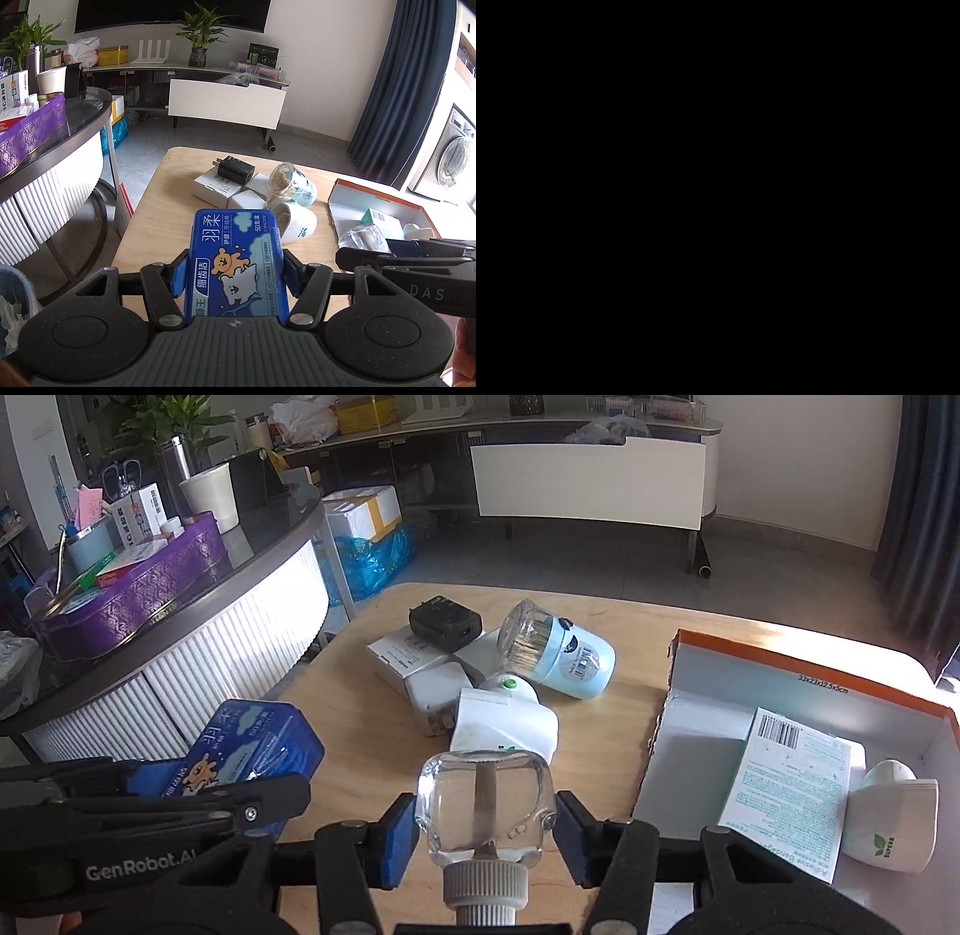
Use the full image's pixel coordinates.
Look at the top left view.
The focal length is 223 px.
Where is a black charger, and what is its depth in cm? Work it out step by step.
Position in the image: (237, 170)
Opposite edges: (227, 179), (237, 158)
Size in pixels = sqrt((237 - 227)**2 + (179 - 158)**2) = 23 px
Real size ~ 3.5 cm
Depth = focal length * real size / size in pixels = 223 * 3.5 / 23 = 33.9 cm
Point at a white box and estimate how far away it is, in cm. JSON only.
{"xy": [213, 186], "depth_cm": 30.2}
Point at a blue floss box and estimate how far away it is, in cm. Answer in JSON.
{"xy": [237, 262], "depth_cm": 12.7}
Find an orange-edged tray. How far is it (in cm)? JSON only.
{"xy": [356, 199], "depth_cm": 35.5}
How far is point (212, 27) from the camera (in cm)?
107.8
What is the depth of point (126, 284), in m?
0.09
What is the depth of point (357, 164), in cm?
140.1
